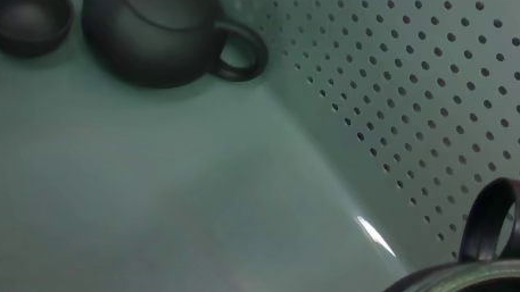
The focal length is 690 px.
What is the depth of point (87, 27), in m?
0.38
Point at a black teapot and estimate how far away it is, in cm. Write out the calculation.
Location: (158, 35)
Opposite edges: (82, 21), (236, 21)
Size in pixels = 236 − 82 = 154 px
Real size ≈ 8.6 cm
Distance from the camera = focal length × real size / size in pixels = 690 × 8.6 / 154 = 38.5 cm
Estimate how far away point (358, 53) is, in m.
0.34
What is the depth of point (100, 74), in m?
0.38
